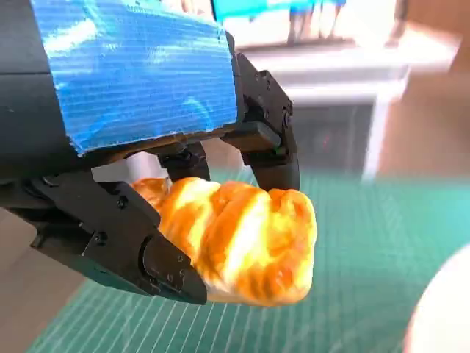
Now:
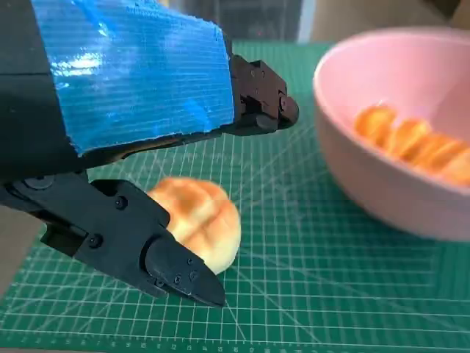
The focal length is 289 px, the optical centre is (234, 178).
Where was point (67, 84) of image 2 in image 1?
on the gripper
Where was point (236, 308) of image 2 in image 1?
out of view
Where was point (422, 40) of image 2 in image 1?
out of view
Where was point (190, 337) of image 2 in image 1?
out of view
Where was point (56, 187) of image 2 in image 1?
on the gripper
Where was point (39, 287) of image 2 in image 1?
out of view
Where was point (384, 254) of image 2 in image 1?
out of view
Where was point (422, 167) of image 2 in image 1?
out of view
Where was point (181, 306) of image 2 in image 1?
out of view
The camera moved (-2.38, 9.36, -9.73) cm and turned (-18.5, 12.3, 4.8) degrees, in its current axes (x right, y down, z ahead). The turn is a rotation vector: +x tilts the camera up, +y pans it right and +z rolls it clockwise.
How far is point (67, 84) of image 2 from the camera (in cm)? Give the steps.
Same point in image 1: it moves with the camera, so can't triangulate
Depth ≈ 5.3 cm
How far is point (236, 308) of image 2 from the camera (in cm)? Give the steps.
Same point in image 1: out of view, so can't triangulate
Depth ≈ 19.2 cm
